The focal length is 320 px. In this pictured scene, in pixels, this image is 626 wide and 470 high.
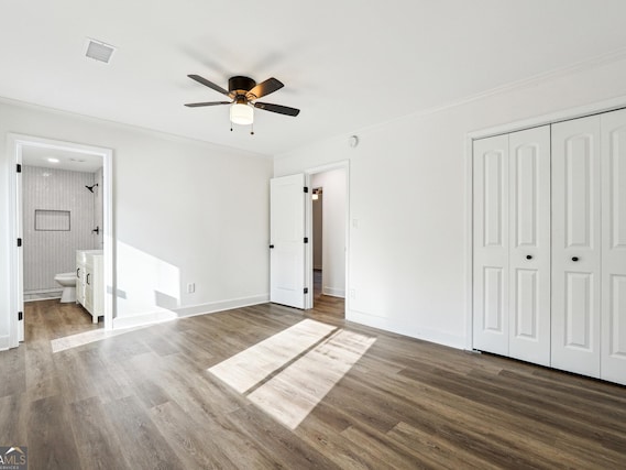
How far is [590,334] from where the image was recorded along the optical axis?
2643 mm

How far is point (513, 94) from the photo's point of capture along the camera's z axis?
3012 mm

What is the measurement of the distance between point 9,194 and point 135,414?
109 inches

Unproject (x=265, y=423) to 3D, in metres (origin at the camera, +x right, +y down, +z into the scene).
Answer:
(-0.30, 1.17, 2.01)

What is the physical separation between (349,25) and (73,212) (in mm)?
6542

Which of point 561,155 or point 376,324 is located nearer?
point 561,155

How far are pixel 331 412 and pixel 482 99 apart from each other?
312cm

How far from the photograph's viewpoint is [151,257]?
14.0 feet

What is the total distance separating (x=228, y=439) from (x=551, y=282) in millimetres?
2839

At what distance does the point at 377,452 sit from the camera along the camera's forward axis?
5.72 ft

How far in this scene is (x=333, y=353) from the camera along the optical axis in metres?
3.20

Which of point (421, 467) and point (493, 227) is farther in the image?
point (493, 227)

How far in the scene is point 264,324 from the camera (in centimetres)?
423

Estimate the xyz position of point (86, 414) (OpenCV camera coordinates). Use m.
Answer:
(-1.48, 1.17, 2.09)

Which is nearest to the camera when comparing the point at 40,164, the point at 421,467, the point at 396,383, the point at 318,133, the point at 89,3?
the point at 421,467

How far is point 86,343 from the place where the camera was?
11.3 ft

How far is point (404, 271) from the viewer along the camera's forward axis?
3.79 m

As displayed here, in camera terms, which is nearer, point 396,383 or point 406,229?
point 396,383

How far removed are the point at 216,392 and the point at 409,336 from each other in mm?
2255

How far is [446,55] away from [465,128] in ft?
3.22

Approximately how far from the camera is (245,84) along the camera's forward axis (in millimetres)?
2776

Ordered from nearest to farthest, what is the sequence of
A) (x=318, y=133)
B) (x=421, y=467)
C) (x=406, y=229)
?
(x=421, y=467) → (x=406, y=229) → (x=318, y=133)

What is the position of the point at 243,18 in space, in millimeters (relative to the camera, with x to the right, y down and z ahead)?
(-447, -1394, 2075)
